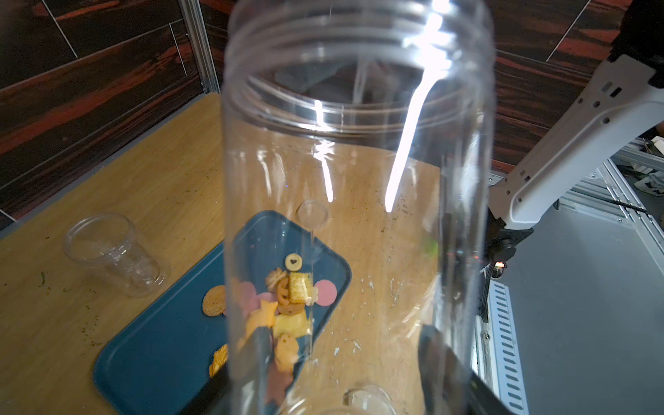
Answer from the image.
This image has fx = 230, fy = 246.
How far across, left or right, is the blue tray near <150, 366> from the jaws (millimetres)?
245 mm to the left
How far away along the pointing direction is the blue tray near <150, 366> from the gripper fingertips (millimetres)?
120 mm
From the wrist camera's point of view, how high or low is the blue tray near <150, 366> relative to the gripper's aim (millimetres)?
216 mm down
